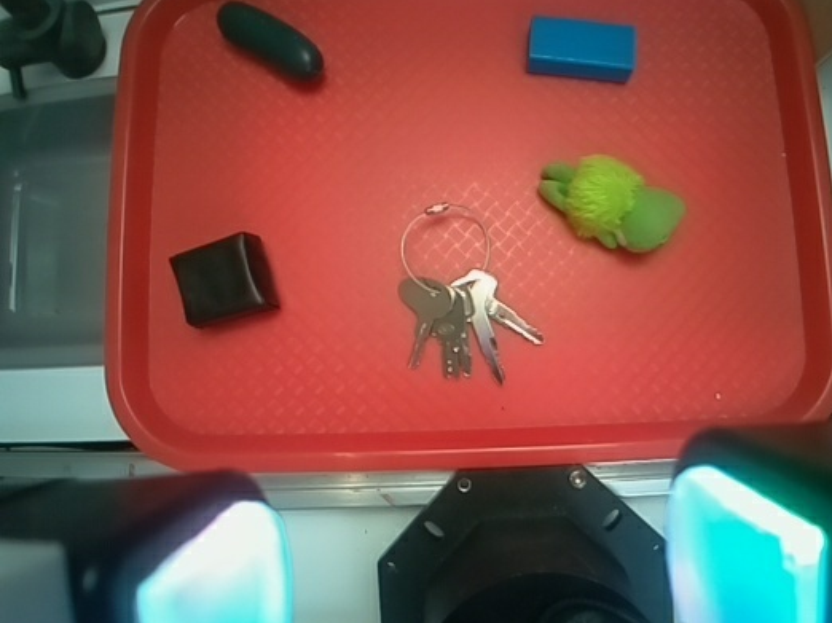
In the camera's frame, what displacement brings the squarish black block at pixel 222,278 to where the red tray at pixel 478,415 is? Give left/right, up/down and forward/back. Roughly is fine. 0.14 metres right / 0.07 metres down / 0.01 metres forward
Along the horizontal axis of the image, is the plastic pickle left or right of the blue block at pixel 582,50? Left
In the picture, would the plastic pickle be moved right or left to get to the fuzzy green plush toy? Right
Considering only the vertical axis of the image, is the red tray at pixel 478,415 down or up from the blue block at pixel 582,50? Down
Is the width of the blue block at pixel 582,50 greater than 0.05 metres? No
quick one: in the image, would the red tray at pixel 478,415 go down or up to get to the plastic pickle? Up
